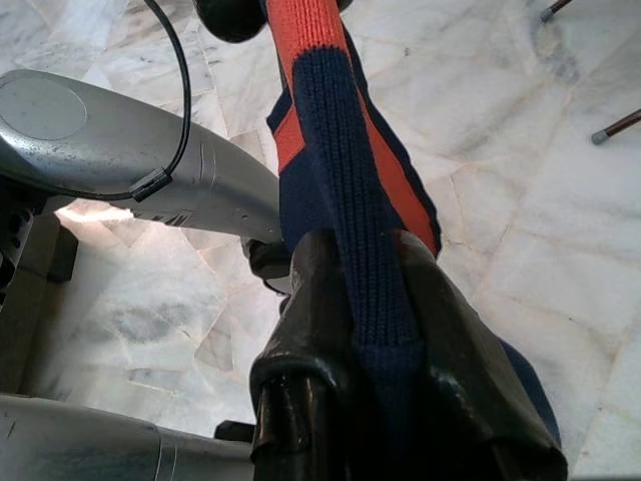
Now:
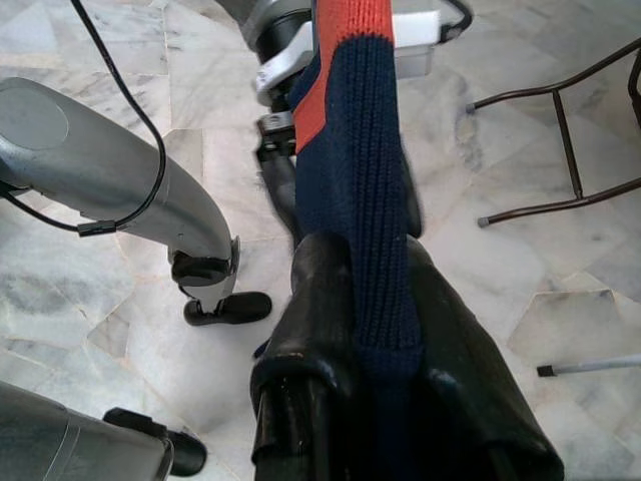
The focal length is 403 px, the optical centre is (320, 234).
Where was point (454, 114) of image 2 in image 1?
[527, 29]
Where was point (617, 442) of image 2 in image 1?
out of view
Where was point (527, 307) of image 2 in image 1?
out of view
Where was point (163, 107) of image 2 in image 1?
[217, 120]
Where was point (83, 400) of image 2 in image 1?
[204, 418]
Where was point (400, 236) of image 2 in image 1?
on the gripper
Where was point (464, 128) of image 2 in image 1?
[544, 40]
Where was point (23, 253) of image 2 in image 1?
[124, 288]
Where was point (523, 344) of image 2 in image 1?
out of view
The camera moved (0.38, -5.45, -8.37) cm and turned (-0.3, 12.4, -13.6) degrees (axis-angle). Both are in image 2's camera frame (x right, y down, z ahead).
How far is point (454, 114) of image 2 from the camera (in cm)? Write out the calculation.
Same point in image 1: (527, 29)
Lens distortion: small
Without the rotation = (527, 29) rotated by (0.3, -12.4, 13.6) degrees = (465, 85)
Shift in y = 85 − 114 = -29 px
Pixels from centre = 85 − 234 = -149 px
Depth = (focal length × move down − pixels from centre × move ahead) ÷ shift = (403 × (-5.45) − (-149) × (-8.37)) ÷ (-29) = (-2196.35 − 1247.13) ÷ (-29) = -3443.48 ÷ (-29) = 118.7 cm
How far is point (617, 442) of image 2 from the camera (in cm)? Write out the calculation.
Same point in image 1: out of view, so can't triangulate
Depth by eye ≈ 85.1 cm
